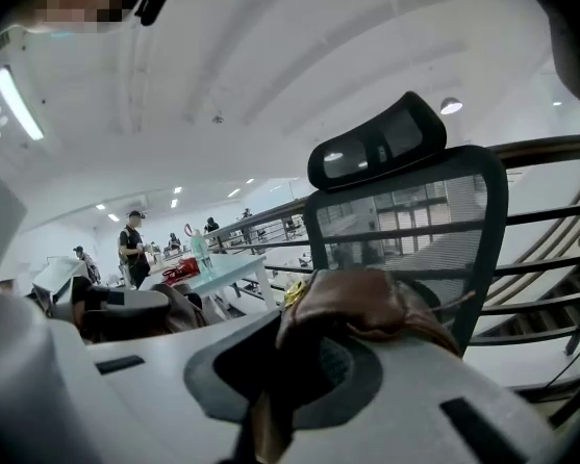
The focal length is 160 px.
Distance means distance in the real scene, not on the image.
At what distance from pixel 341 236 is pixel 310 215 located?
0.138 m

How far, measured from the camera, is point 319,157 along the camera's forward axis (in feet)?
1.442

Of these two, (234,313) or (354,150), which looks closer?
(354,150)

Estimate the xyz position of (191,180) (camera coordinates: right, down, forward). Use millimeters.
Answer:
(-2170, -1149, 3020)

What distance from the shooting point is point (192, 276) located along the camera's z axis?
849 mm

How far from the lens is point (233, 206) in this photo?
5.688 meters

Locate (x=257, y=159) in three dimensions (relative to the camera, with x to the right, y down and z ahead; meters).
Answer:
(-0.869, -1.974, 4.003)

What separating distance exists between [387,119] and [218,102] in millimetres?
3454

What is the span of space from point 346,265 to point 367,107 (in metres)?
4.435

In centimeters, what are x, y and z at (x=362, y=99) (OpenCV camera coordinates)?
(169.0, -306.1, 281.4)

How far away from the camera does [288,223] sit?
5.040m

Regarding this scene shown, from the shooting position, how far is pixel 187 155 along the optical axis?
2818 millimetres

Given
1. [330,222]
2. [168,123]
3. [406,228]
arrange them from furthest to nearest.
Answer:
[168,123] → [330,222] → [406,228]

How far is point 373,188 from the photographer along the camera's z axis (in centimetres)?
34.8

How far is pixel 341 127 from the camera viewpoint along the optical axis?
3764mm

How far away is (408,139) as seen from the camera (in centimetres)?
24.6

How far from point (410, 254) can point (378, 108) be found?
4.539m

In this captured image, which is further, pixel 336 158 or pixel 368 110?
pixel 368 110

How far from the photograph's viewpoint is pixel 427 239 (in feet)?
0.829

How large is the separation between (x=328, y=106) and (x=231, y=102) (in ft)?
7.170

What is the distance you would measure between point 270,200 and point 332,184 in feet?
18.315

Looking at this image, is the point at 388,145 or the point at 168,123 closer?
the point at 388,145

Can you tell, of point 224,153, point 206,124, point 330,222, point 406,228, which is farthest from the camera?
point 224,153
